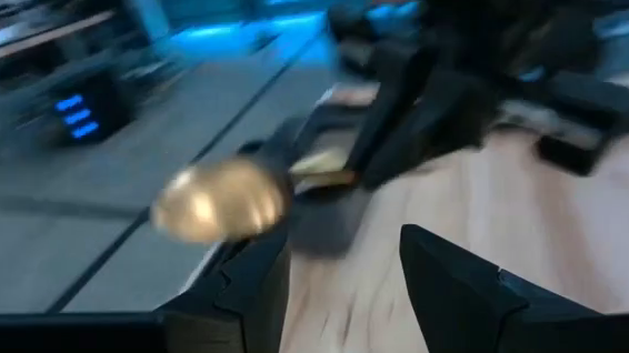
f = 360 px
Please report the distance between the lens and pixel (x=622, y=312). Relative to the camera, pixel (x=622, y=312) sits at a depth of 0.29 m.
Please report the distance between the lens and pixel (x=106, y=30). Relative to the camera, pixel (x=106, y=30) sits at a depth of 3.24 m.
Please report the distance between the lens and pixel (x=81, y=34). Relative to the camera, pixel (x=81, y=34) sits at a depth of 3.02 m.
Please report the distance between the lens and pixel (x=436, y=21). Relative to the camera, pixel (x=436, y=21) sits at a depth of 0.21 m.
